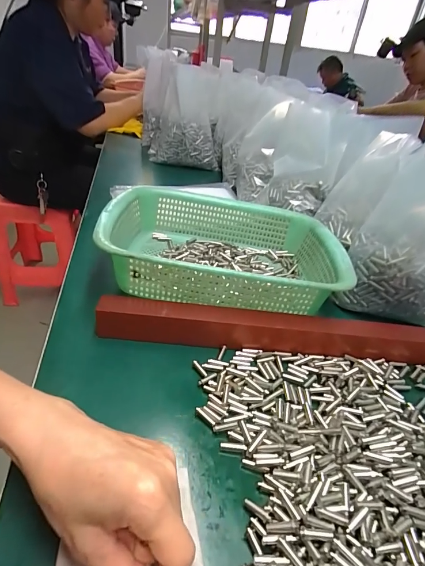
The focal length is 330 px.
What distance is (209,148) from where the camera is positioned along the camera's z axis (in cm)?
85.3

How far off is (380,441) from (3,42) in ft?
4.249

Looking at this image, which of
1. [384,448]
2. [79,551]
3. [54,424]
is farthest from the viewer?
[384,448]

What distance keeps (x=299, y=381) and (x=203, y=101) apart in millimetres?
786

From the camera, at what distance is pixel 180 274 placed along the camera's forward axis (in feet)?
1.156

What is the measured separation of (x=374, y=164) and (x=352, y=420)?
334mm

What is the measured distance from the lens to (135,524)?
0.541 feet

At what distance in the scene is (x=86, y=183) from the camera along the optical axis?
1.376m

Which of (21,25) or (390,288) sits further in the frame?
(21,25)

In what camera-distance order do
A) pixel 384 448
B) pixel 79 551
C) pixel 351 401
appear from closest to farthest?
pixel 79 551, pixel 384 448, pixel 351 401

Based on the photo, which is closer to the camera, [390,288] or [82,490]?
[82,490]

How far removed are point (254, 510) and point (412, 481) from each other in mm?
125

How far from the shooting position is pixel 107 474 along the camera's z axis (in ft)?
0.574

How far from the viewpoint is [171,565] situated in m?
0.166

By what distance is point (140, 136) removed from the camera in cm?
105.9

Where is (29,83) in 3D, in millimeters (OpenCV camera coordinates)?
(-566, -616, 1011)

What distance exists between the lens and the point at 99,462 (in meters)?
0.180

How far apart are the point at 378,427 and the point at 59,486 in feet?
0.820

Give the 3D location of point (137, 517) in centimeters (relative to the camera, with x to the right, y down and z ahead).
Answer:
(-3.7, 11.8, 16.5)

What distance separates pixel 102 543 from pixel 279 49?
2.046 m

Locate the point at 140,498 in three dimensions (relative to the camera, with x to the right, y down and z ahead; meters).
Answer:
(-0.037, 0.110, 0.166)

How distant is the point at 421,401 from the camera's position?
32.4 centimetres

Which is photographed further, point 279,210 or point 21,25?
point 21,25
